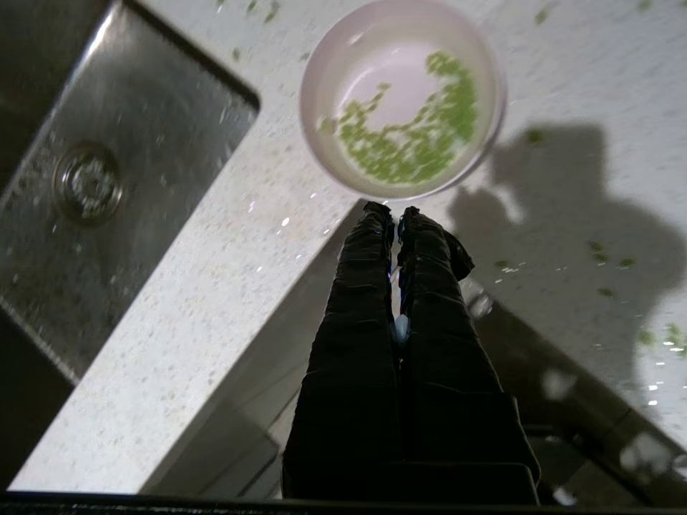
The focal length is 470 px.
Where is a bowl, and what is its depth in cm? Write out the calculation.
Location: (401, 96)
Opposite edges: (300, 99), (505, 99)
Apparent size = 505 − 300 = 205 px
True size ≈ 12.9 cm
Depth = focal length × true size ÷ apparent size = 470 × 12.9 ÷ 205 = 29.6 cm
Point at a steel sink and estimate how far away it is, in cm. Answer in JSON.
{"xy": [64, 187], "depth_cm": 63.6}
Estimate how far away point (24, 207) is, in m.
0.66
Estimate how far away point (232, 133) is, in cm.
57.1
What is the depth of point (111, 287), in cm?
63.5
